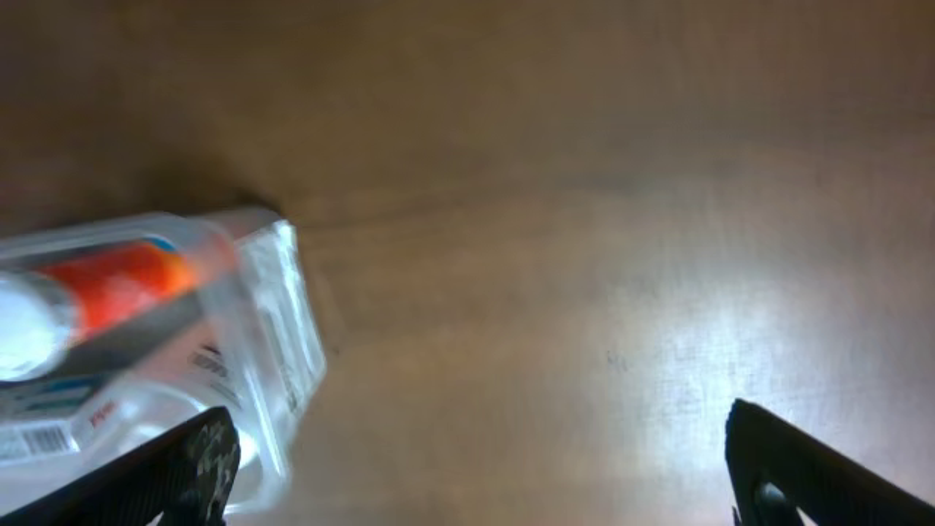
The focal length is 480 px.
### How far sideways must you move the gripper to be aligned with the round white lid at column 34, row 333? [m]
Just about 0.129 meters to the left.

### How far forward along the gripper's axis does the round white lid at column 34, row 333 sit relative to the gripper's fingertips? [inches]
Approximately 1.8 inches.

